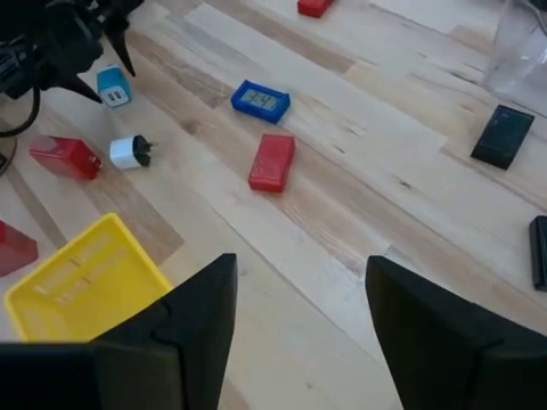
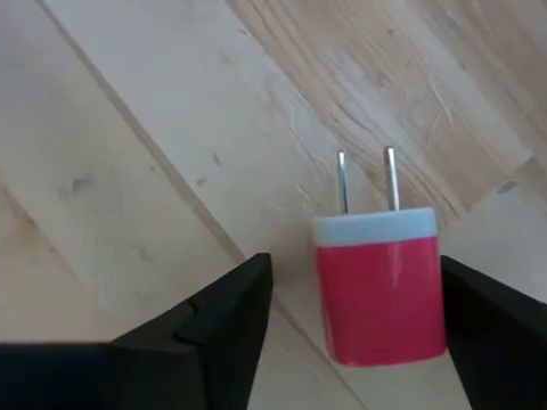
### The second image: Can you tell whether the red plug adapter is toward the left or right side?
right

